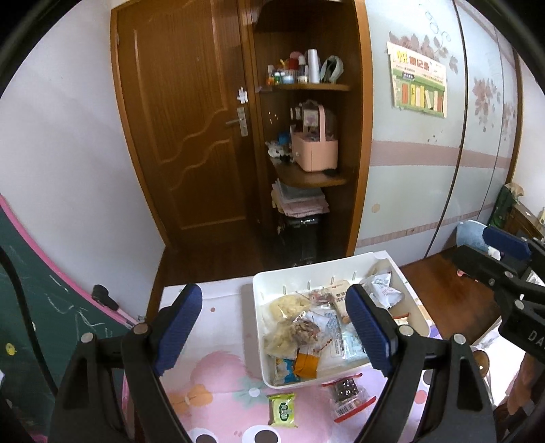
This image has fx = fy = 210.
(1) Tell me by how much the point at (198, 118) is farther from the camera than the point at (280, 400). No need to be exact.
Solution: Roughly 827 millimeters farther from the camera.
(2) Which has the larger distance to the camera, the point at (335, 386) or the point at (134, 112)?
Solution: It would be the point at (134, 112).
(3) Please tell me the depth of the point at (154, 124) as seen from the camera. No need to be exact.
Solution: Looks like 1062 millimeters.
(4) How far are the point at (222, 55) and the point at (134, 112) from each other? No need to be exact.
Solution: Straight line: 657 millimeters.
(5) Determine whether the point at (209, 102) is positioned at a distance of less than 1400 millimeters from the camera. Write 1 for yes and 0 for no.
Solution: 1
